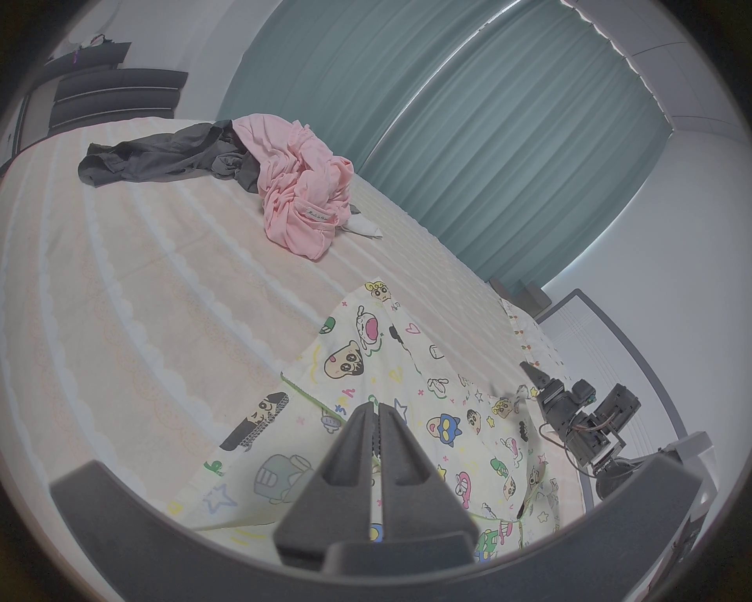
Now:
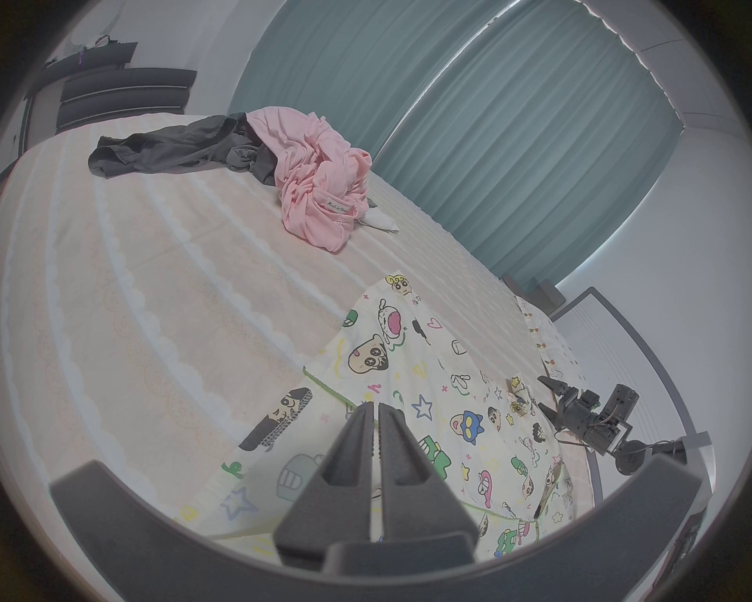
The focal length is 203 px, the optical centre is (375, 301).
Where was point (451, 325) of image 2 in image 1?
[430, 330]
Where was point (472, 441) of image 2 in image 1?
[450, 443]
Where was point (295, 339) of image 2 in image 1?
[273, 346]
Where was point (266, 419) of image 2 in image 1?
[245, 421]
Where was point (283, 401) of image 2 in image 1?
[261, 405]
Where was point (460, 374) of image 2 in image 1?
[437, 378]
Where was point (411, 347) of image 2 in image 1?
[388, 353]
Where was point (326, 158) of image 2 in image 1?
[307, 167]
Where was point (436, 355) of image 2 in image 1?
[414, 360]
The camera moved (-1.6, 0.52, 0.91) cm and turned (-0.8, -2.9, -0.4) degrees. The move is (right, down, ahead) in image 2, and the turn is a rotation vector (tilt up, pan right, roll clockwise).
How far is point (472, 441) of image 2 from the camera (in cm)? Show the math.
Match in image 1: (450, 443)
Lens distortion: too large to triangulate
Depth ≈ 20.3 cm
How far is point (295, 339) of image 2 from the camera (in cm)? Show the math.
Match in image 1: (273, 346)
Lens distortion: too large to triangulate
Depth ≈ 18.0 cm
